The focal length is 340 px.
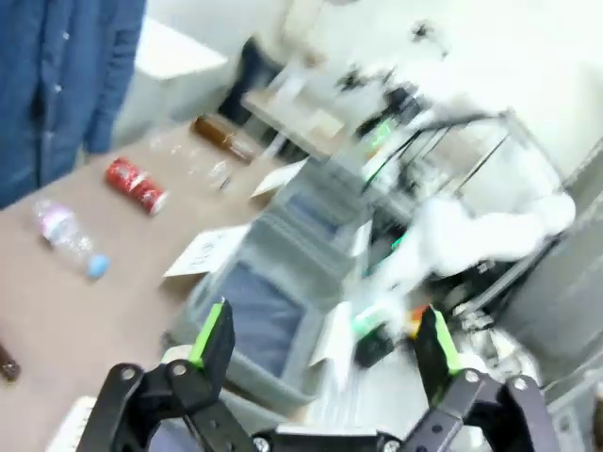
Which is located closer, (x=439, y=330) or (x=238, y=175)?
(x=439, y=330)

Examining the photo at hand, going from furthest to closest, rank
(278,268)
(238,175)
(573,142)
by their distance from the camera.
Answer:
(573,142) > (238,175) > (278,268)

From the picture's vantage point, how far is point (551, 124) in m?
2.611

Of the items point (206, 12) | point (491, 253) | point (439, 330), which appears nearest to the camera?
point (439, 330)

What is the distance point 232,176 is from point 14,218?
544mm

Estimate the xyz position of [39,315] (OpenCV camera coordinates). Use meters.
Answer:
(-0.349, 0.113, 0.349)

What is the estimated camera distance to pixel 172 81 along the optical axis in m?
1.137

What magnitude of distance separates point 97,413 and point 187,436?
1.221ft

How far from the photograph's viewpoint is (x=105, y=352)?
382 millimetres

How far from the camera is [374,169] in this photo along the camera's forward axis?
194.1 centimetres

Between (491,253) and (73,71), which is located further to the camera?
(491,253)

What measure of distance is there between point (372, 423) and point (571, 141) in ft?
11.336

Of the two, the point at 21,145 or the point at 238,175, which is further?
the point at 238,175

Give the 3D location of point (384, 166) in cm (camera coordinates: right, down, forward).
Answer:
(52.1, -40.5, 206.7)

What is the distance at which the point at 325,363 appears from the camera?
0.476m

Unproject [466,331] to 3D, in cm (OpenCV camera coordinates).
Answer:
(58.7, 35.9, 108.2)

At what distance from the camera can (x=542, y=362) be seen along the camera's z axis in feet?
6.366

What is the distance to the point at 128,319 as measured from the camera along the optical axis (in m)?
0.438

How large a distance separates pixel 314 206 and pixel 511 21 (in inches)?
117.96

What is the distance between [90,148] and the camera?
64.2cm

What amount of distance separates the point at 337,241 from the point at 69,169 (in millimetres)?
676

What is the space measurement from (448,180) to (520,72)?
4.773 feet

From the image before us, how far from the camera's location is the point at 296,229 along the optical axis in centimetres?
69.6
